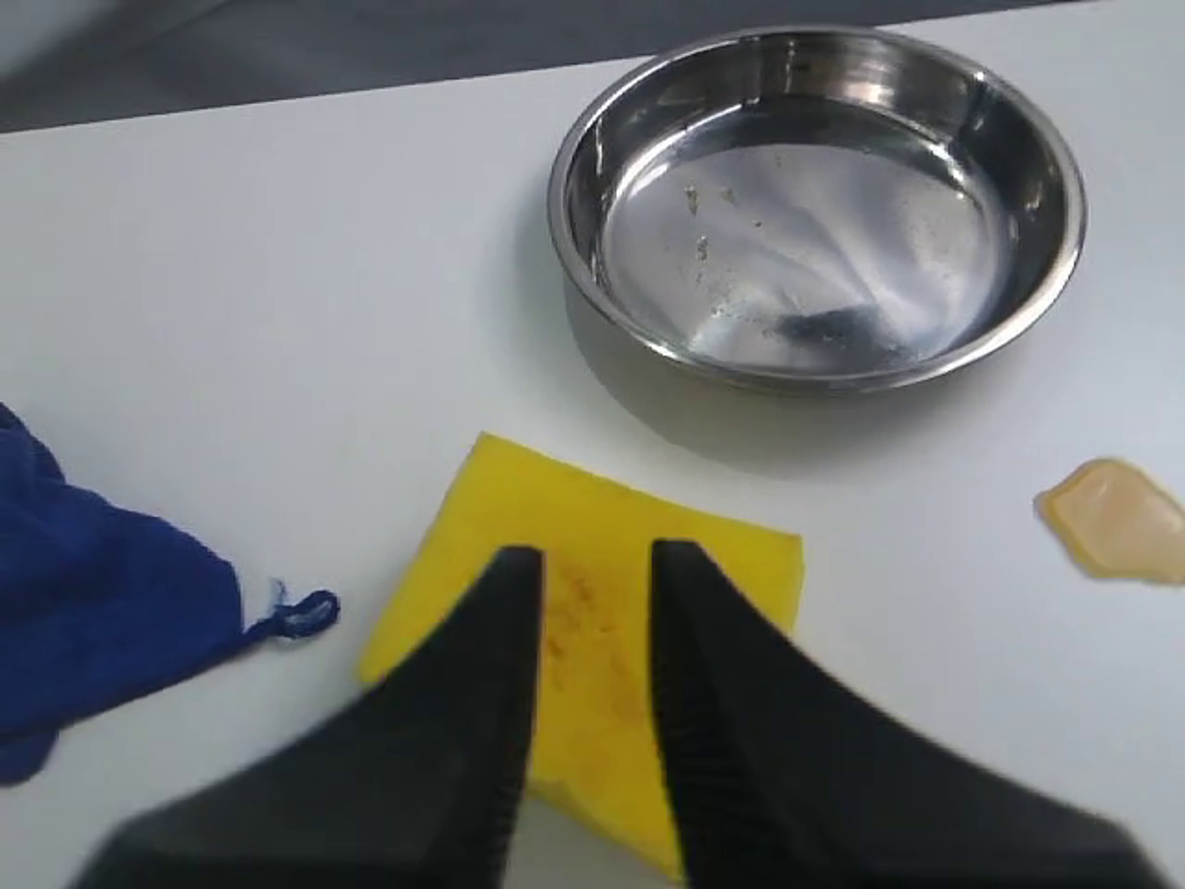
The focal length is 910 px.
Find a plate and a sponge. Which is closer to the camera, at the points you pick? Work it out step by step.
Plate: at (815, 206), depth ≈ 47.0 cm
Sponge: at (597, 602), depth ≈ 29.3 cm
Depths: 29.3 < 47.0
Closer to the camera: sponge
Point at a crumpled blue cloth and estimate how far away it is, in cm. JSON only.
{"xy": [93, 613], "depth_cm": 37.3}
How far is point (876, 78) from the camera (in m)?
0.493
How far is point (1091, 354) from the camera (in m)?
0.400
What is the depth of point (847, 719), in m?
0.075
